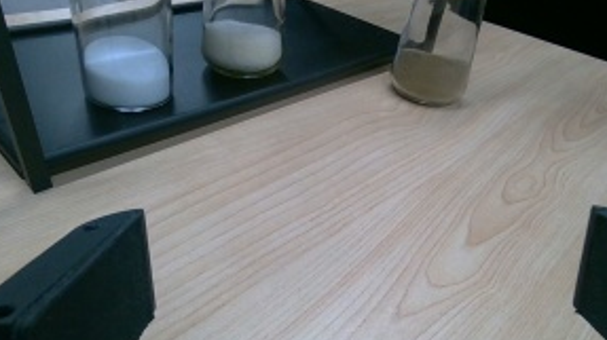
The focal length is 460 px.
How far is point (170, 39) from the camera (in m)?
0.307
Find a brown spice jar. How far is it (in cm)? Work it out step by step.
Location: (443, 28)
Edge pixels: (410, 11), (478, 29)
Size in pixels = sqrt((478 - 410)^2 + (29 - 11)^2) = 70 px
Real size ≈ 5.5 cm
Depth = focal length * real size / size in pixels = 460 * 5.5 / 70 = 36.1 cm
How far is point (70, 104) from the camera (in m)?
0.304
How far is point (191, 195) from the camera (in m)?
0.249
